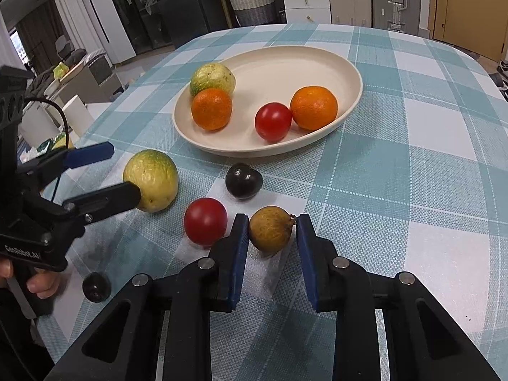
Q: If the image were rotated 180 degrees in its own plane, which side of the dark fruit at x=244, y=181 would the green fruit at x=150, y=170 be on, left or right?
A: right
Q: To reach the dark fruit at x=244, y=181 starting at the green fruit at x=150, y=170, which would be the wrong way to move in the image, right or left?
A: left
